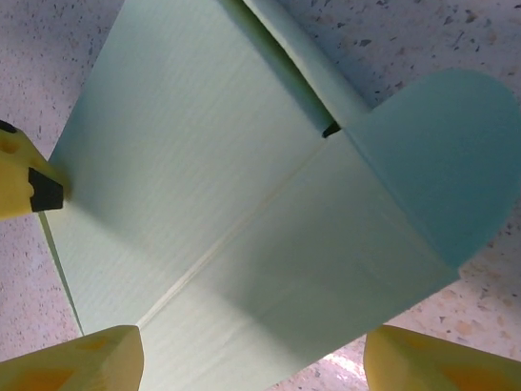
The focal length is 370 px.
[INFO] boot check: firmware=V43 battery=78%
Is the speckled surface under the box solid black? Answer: No, the surface is pale with darker speckles.
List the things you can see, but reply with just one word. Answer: Box
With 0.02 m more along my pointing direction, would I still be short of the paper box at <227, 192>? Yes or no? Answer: yes
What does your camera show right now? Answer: A pale green cardboard box with a rounded flap sits on a speckled surface, with yellow gripper fingers at the bottom edge and another yellow object at the left.
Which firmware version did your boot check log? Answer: Firmware V43
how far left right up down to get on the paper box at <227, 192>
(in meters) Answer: Jog 0.007 m to the left and 0.027 m up.
